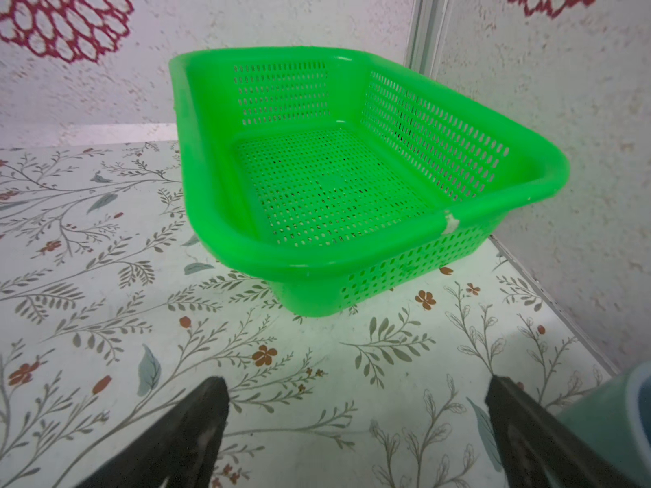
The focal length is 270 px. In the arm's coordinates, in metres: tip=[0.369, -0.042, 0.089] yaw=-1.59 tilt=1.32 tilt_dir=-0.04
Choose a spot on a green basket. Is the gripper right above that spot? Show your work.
Green basket: pixel (521, 196)
Where the gripper would land: (348, 457)
Offset right in the picture ≈ 0.098 m
Offset up in the picture ≈ 0.097 m
Picture right, in the arm's axes = (cos(yaw), sin(yaw)) = (cos(-1.59), sin(-1.59)) = (-0.019, -1.000)
Picture up, in the arm's axes = (-sin(yaw), cos(yaw)) = (1.000, -0.019)
Move = offset right × picture right + offset up × picture up = 0.098 × (-0.019, -1.000) + 0.097 × (1.000, -0.019) = (0.095, -0.100) m
Goal = tip + move = (0.369, -0.042) + (0.095, -0.100) = (0.464, -0.142) m
Length of the move = √(0.095² + (-0.100)²) = 0.138 m
Lined up (within 0.02 m)? 0.138 ≥ 0.02, so no
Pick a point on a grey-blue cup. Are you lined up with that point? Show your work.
Grey-blue cup: pixel (593, 421)
Where the gripper would land: (348, 457)
Offset right in the picture ≈ 0.108 m
Offset up in the picture ≈ 0.002 m
Picture right, in the arm's axes = (cos(yaw), sin(yaw)) = (cos(-1.59), sin(-1.59)) = (-0.019, -1.000)
Picture up, in the arm's axes = (-sin(yaw), cos(yaw)) = (1.000, -0.019)
Move = offset right × picture right + offset up × picture up = 0.108 × (-0.019, -1.000) + 0.002 × (1.000, -0.019) = (0.000, -0.108) m
Goal = tip + move = (0.369, -0.042) + (0.000, -0.108) = (0.369, -0.150) m
Length of the move = √(0.000² + (-0.108)²) = 0.108 m
Lined up (within 0.02 m)? 0.108 ≥ 0.02, so no
